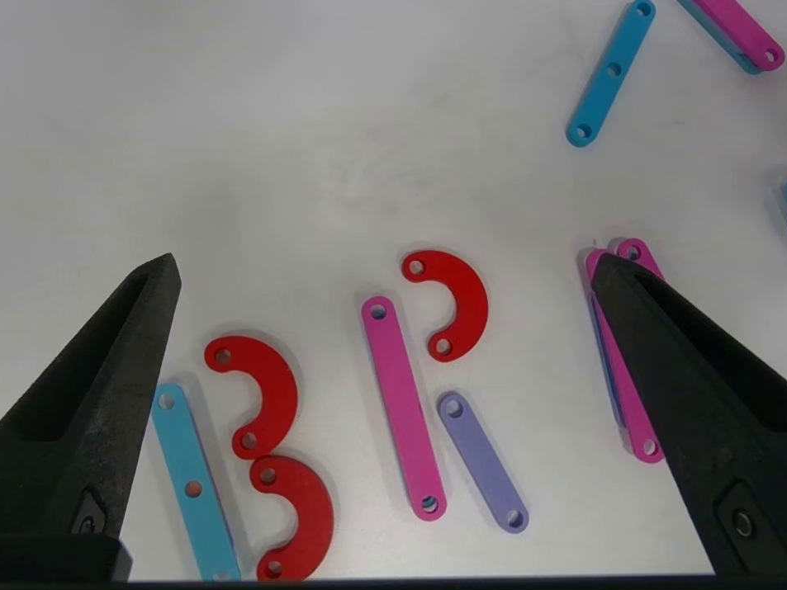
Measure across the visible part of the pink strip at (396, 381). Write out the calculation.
Actual size ~ 13.2 cm
Edge pixels: (374, 297), (433, 520)
Size in the image = sqrt((433 - 374)**2 + (520 - 297)**2) = 231 px
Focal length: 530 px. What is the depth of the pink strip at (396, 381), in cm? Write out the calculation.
Depth = focal length * actual size / size in the image = 530 * 13.2 / 231 = 30.3 cm
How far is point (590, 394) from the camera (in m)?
0.324
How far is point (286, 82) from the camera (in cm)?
34.3
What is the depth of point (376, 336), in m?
0.313
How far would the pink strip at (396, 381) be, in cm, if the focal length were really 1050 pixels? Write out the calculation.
Depth = focal length * actual size / size in the image = 1050 * 13.2 / 231 = 60.0 cm
